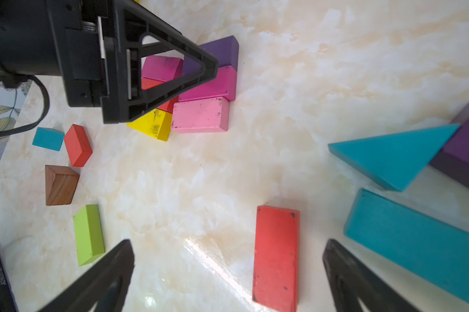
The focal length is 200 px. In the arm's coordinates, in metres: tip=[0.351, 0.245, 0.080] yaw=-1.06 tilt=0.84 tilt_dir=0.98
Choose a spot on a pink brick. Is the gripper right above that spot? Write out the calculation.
Pink brick: at (198, 116)
Going straight down, the gripper lands at: (262, 235)
Offset right in the image ≈ -0.059 m
Offset up in the image ≈ 0.096 m
Image right, in the arm's axes = (cos(yaw), sin(yaw)) = (cos(-1.06), sin(-1.06)) = (0.489, -0.872)
Image up, in the arm's axes = (-sin(yaw), cos(yaw)) = (0.872, 0.489)
Move = offset right * image right + offset up * image up = -0.059 * (0.489, -0.872) + 0.096 * (0.872, 0.489) = (0.055, 0.098) m
Target = tip + move = (0.351, 0.245) + (0.055, 0.098) = (0.406, 0.343) m
Distance to move = sqrt(0.055^2 + 0.098^2) = 0.112 m
Lined up (within 0.02 m)? 0.112 >= 0.02, so no
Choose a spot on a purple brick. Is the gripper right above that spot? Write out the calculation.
Purple brick: at (223, 48)
Going straight down, the gripper lands at: (262, 235)
Offset right in the image ≈ -0.031 m
Offset up in the image ≈ 0.156 m
Image right, in the arm's axes = (cos(yaw), sin(yaw)) = (cos(-1.06), sin(-1.06)) = (0.489, -0.872)
Image up, in the arm's axes = (-sin(yaw), cos(yaw)) = (0.872, 0.489)
Move = offset right * image right + offset up * image up = -0.031 * (0.489, -0.872) + 0.156 * (0.872, 0.489) = (0.121, 0.103) m
Target = tip + move = (0.351, 0.245) + (0.121, 0.103) = (0.472, 0.348) m
Distance to move = sqrt(0.121^2 + 0.103^2) = 0.159 m
Lined up (within 0.02 m)? 0.159 >= 0.02, so no
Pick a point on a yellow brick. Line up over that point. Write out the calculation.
Yellow brick: at (153, 123)
Going straight down, the gripper lands at: (262, 235)
Offset right in the image ≈ -0.120 m
Offset up in the image ≈ 0.099 m
Image right, in the arm's axes = (cos(yaw), sin(yaw)) = (cos(-1.06), sin(-1.06)) = (0.489, -0.872)
Image up, in the arm's axes = (-sin(yaw), cos(yaw)) = (0.872, 0.489)
Move = offset right * image right + offset up * image up = -0.120 * (0.489, -0.872) + 0.099 * (0.872, 0.489) = (0.028, 0.153) m
Target = tip + move = (0.351, 0.245) + (0.028, 0.153) = (0.379, 0.398) m
Distance to move = sqrt(0.028^2 + 0.153^2) = 0.156 m
Lined up to begin with (within 0.02 m)? 0.156 >= 0.02, so no
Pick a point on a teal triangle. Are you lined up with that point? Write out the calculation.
Teal triangle: at (390, 158)
Going straight down, the gripper lands at: (262, 235)
Offset right in the image ≈ 0.079 m
Offset up in the image ≈ 0.044 m
Image right, in the arm's axes = (cos(yaw), sin(yaw)) = (cos(-1.06), sin(-1.06)) = (0.489, -0.872)
Image up, in the arm's axes = (-sin(yaw), cos(yaw)) = (0.872, 0.489)
Move = offset right * image right + offset up * image up = 0.079 * (0.489, -0.872) + 0.044 * (0.872, 0.489) = (0.077, -0.047) m
Target = tip + move = (0.351, 0.245) + (0.077, -0.047) = (0.428, 0.198) m
Distance to move = sqrt(0.077^2 + (-0.047)^2) = 0.090 m
Lined up (within 0.02 m)? 0.090 >= 0.02, so no
